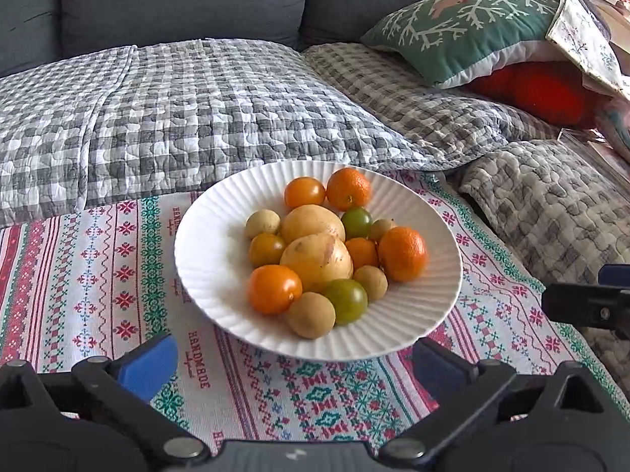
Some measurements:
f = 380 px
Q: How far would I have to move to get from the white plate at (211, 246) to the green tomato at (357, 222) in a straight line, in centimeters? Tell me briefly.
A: Around 11 centimetres.
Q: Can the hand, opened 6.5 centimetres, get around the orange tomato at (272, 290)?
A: Yes
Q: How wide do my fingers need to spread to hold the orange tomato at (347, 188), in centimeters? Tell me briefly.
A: I'd say 4 centimetres.
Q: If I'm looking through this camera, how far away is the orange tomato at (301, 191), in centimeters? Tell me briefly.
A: Depth: 31 centimetres.
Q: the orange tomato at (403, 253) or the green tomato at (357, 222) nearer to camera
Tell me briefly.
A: The orange tomato is closest.
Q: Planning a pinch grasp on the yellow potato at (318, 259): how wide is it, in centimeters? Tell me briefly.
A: Roughly 4 centimetres.
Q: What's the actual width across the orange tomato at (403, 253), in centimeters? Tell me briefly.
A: Best guess: 3 centimetres.
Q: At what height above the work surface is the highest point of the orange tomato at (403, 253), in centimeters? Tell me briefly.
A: Its top is 6 centimetres up.
